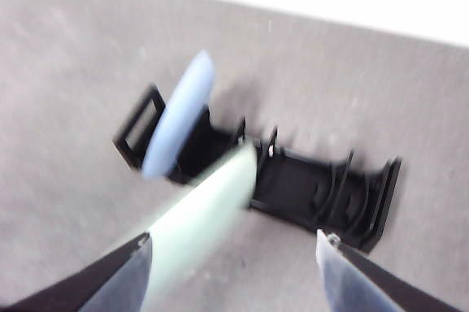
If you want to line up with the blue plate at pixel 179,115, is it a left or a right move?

left

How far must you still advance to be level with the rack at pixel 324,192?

38.9 centimetres

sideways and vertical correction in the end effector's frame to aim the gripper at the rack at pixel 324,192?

right 12.7 centimetres and down 15.8 centimetres

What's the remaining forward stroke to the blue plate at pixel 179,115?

33.1 centimetres

